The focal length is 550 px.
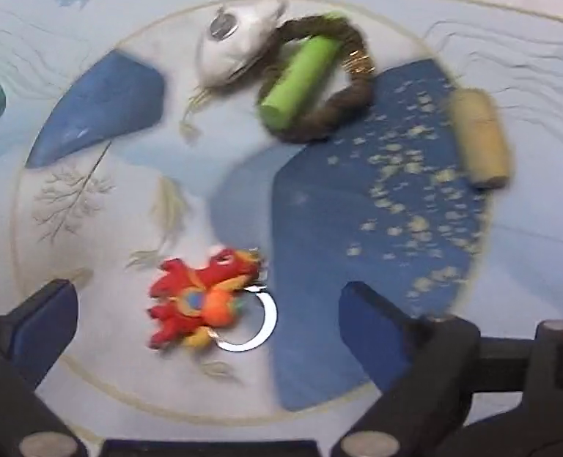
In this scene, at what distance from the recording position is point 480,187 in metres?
0.245

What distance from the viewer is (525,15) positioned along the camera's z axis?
0.959ft

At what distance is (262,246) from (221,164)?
0.167 ft

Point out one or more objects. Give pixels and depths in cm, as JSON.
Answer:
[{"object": "red keychain", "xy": [201, 308], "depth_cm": 22.5}]

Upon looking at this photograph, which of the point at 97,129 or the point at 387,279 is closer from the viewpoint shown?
the point at 387,279

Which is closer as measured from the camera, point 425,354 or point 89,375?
point 425,354

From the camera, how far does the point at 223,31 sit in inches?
10.71

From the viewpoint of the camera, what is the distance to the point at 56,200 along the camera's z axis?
10.82 inches

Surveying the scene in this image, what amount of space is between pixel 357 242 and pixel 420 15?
5.94 inches

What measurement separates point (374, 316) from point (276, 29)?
196mm

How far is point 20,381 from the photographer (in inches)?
2.74

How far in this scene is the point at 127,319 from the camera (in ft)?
0.791

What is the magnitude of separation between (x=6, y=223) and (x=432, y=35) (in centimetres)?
26.3

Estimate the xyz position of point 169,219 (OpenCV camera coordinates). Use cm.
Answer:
(-5.4, -0.4, 26.2)

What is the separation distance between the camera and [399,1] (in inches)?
12.11

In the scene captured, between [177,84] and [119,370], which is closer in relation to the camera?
[119,370]

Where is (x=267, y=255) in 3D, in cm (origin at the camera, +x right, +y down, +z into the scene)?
(-0.6, 1.2, 24.8)

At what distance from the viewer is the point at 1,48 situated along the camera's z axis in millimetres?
339
